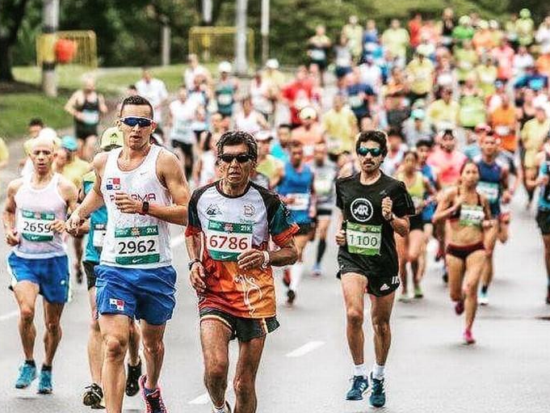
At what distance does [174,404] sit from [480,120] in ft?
62.5

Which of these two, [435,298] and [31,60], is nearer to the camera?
[435,298]

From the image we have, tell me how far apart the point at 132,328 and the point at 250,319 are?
8.02 feet

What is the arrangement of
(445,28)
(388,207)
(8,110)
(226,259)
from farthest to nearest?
(445,28) → (8,110) → (388,207) → (226,259)

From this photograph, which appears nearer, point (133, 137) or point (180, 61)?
point (133, 137)

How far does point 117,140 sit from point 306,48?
4975 cm

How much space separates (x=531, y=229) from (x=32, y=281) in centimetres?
1543

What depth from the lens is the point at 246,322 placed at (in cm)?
1008

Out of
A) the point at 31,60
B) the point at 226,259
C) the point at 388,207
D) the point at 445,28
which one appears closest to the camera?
the point at 226,259

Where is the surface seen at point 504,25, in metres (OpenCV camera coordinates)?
(8.70, -6.87, 69.54)

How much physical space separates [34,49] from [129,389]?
48.3 m

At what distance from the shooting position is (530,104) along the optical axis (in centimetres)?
3273

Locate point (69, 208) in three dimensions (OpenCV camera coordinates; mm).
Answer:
(-1494, 12, 13257)

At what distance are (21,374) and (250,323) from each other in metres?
3.66

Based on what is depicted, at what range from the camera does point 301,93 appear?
34291mm

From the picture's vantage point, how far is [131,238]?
34.8ft

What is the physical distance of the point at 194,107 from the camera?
3008cm

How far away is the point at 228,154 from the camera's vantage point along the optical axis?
9.91 meters

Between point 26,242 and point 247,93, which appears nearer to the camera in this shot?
point 26,242

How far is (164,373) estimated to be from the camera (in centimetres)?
1435

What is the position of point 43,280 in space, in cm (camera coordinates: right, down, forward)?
(-165, 52, 1294)

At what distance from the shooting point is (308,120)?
2298cm

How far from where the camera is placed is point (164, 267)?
1079cm
